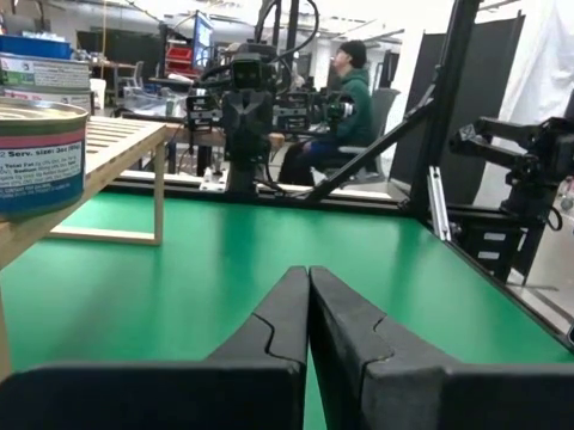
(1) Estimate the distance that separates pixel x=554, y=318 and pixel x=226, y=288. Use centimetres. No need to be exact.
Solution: 41 cm.
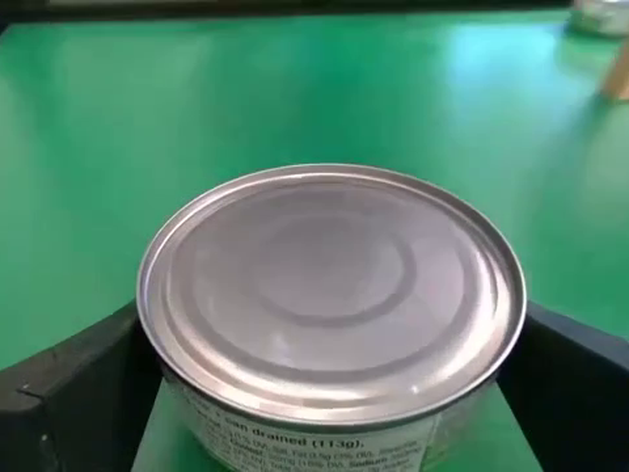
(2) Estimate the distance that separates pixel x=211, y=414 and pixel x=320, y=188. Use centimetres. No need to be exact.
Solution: 7 cm.
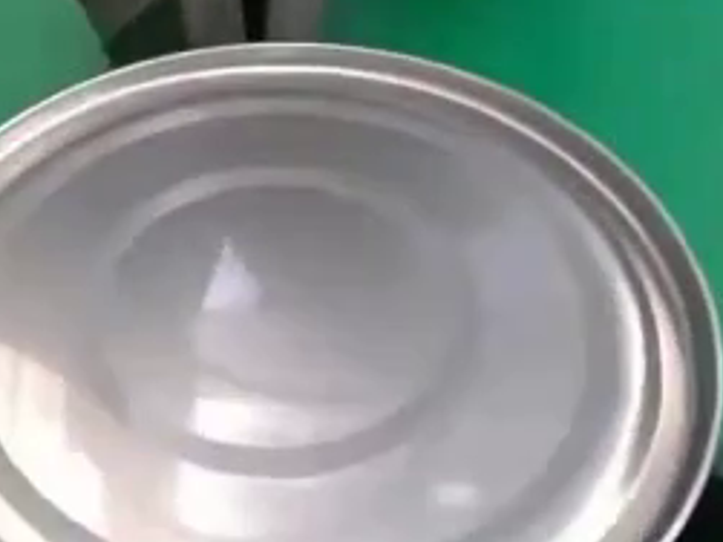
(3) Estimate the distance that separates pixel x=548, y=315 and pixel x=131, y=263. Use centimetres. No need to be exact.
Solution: 4 cm.
